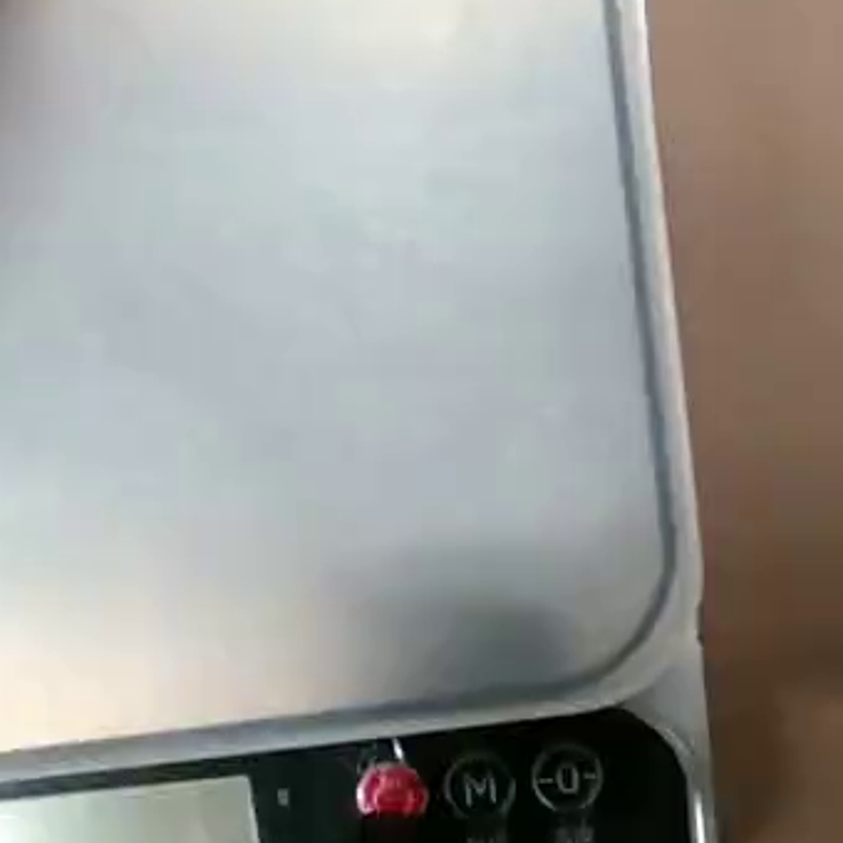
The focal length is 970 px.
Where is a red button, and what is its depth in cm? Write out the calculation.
Position in the image: (392, 789)
Endpoints: (358, 790), (425, 790)
Apparent span = 425 - 358 = 67 px
Physical span ~ 1.1 cm
Depth = focal length * physical span / apparent span = 970 * 1.1 / 67 = 15.9 cm
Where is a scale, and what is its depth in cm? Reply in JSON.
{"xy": [177, 373], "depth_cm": 13.8}
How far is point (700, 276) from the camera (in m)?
0.170
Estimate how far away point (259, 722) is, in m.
0.144
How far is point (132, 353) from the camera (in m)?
0.137
